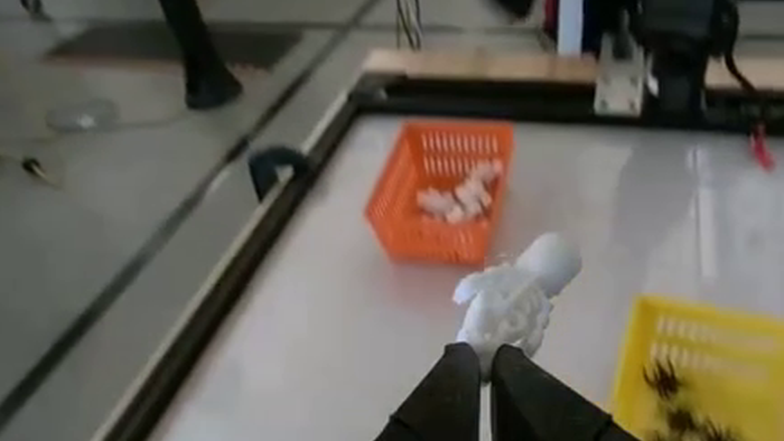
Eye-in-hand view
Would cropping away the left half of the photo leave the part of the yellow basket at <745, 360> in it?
Yes.
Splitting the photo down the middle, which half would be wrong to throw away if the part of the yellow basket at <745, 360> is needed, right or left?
Right.
